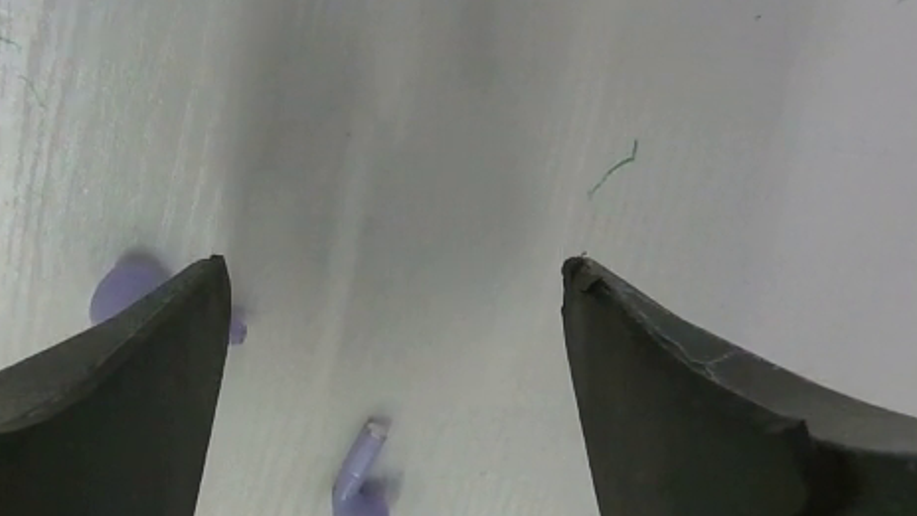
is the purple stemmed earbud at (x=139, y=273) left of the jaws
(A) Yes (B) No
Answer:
(A) Yes
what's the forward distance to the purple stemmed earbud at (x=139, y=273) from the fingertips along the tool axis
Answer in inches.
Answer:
0.4 in.
